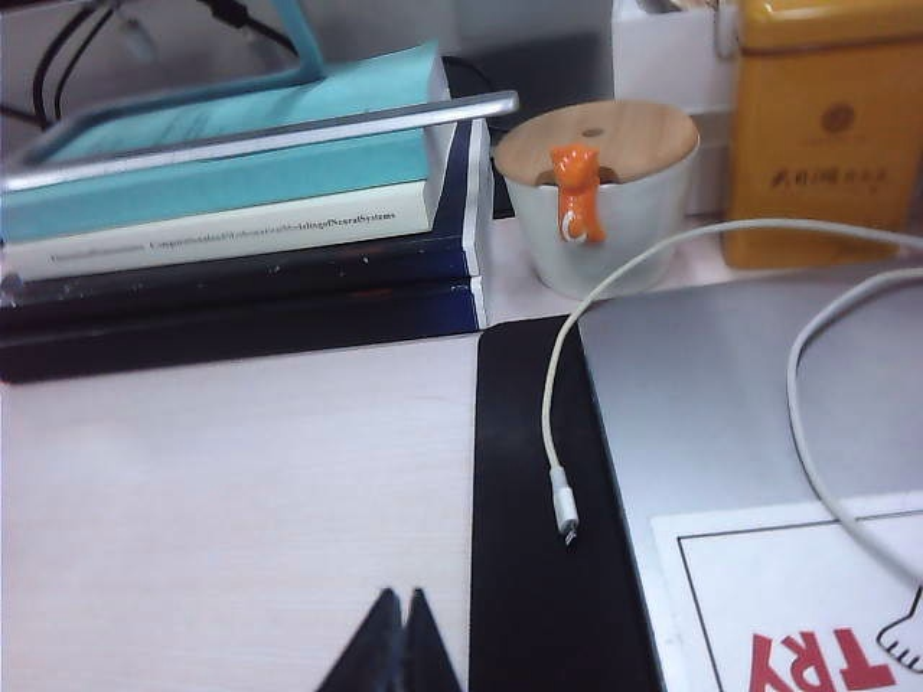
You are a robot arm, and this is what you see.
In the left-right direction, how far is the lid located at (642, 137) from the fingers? right 0.09 meters
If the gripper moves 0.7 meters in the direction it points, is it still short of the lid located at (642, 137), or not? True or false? false
